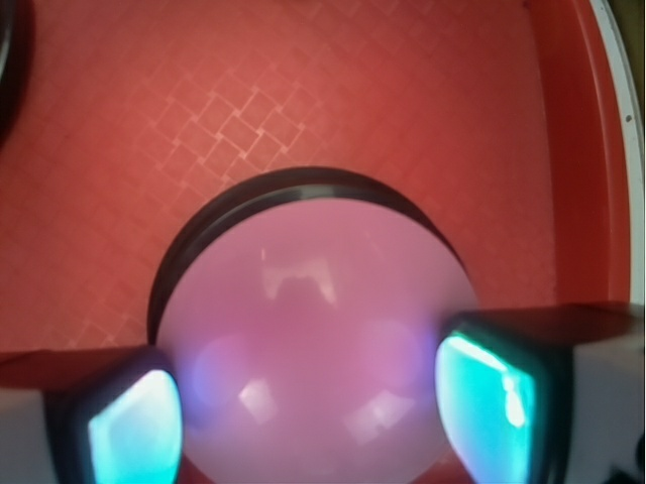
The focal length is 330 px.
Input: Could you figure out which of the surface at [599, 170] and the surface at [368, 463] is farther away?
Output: the surface at [599, 170]
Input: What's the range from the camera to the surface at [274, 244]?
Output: approx. 65 millimetres
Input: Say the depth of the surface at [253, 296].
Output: approx. 66 millimetres
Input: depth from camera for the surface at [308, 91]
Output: approx. 94 millimetres
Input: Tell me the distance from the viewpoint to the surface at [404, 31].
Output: approx. 96 millimetres
